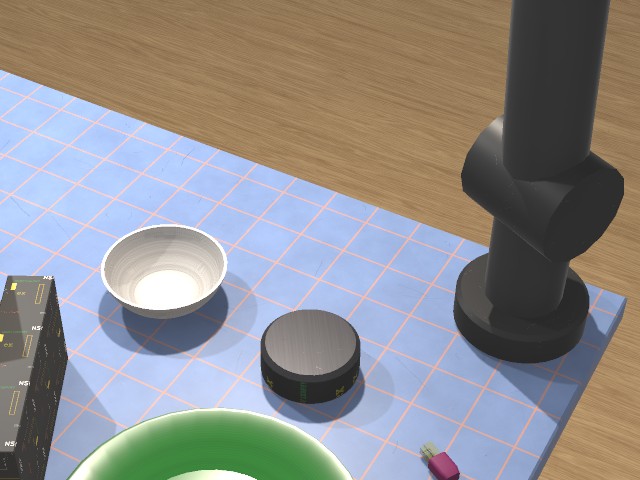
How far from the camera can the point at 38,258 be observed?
116.7 cm

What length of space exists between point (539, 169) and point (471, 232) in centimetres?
161.7

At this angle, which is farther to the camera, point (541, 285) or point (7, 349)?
point (541, 285)

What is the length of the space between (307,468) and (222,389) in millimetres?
119

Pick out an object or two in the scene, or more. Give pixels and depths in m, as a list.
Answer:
- bowl (164,270): 1.151 m

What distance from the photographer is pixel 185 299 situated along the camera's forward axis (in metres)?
1.123

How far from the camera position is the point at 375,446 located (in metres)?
1.006

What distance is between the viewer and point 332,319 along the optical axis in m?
1.064

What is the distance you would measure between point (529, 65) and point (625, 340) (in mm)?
1540

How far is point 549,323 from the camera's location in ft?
3.493

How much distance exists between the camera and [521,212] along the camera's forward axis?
0.978m

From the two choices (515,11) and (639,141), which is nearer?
(515,11)

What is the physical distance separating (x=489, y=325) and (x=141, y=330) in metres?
0.307

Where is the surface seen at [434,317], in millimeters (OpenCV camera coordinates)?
(104, 70, 1117)

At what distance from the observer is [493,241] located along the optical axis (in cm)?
104.7

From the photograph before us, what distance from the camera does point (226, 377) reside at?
1.059 m

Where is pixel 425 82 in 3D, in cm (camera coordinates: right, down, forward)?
(25.4, -37.9, 297.7)

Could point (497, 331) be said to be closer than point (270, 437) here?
No
